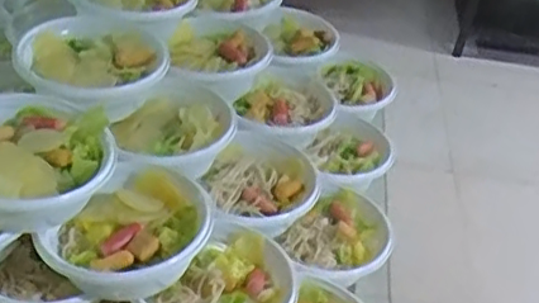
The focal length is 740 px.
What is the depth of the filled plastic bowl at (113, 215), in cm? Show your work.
Edge pixels: (74, 286), (196, 183)
True span ≈ 15.6 cm
Span in pixels = √((196 - 74)² + (286 - 183)²) = 160 px
Depth = focal length × true span / span in pixels = 740 × 15.6 / 160 = 72.2 cm
